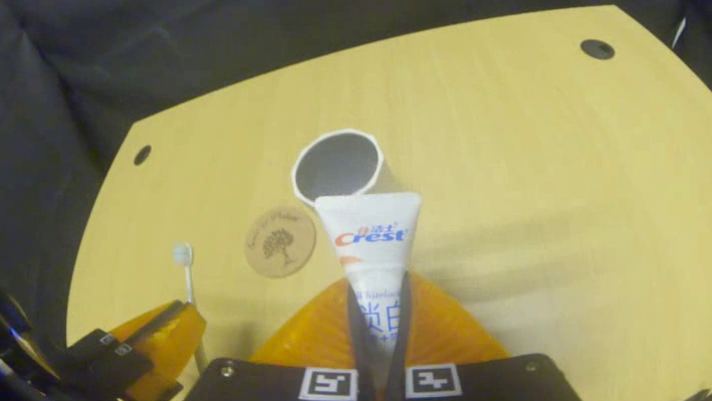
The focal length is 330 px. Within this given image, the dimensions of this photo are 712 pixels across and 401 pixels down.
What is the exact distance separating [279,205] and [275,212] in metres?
0.014

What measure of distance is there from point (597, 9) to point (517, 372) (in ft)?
2.330

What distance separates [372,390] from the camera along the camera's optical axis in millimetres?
80

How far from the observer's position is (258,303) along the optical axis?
1.075ft

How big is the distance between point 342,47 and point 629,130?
0.537 metres

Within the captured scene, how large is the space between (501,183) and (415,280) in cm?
21.6

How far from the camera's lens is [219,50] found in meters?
0.578

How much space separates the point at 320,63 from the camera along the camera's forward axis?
1.739ft

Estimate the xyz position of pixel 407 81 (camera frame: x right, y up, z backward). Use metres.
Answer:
(0.074, 0.195, -0.436)

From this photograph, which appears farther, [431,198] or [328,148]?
[431,198]

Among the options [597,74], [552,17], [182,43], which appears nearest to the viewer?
[597,74]

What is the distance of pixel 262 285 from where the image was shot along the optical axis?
0.338 m

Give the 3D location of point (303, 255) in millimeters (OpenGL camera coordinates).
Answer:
(-56, -68, -337)

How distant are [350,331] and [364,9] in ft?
1.946

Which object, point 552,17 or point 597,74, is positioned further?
point 552,17

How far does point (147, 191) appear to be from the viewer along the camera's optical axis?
48.8cm

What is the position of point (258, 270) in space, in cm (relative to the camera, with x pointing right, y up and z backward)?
(-10.9, -9.2, -34.6)

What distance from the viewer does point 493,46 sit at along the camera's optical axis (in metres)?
0.422

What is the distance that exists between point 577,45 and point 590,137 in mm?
219

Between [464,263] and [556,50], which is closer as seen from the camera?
[464,263]

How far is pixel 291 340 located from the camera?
0.103m

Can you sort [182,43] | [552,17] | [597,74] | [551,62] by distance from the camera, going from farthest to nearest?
[182,43], [552,17], [551,62], [597,74]

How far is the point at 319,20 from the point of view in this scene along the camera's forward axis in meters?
0.523
